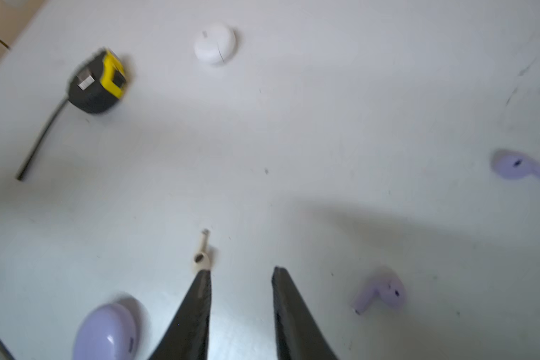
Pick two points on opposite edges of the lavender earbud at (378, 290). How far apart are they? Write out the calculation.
Real span ≈ 2.7 cm
Edge pixels: (358, 293), (403, 287)
Span in pixels = √((403 − 358)² + (293 − 287)²) = 45 px
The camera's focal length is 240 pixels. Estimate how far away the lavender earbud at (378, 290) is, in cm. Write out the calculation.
Distance = focal length × real span ÷ span in pixels = 240 × 2.7 ÷ 45 = 14.4 cm
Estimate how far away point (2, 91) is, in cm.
43.0
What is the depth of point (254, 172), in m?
0.210
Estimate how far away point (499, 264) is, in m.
0.139
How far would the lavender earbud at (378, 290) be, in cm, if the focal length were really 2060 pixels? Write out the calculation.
Distance = focal length × real span ÷ span in pixels = 2060 × 2.7 ÷ 45 = 123.6 cm
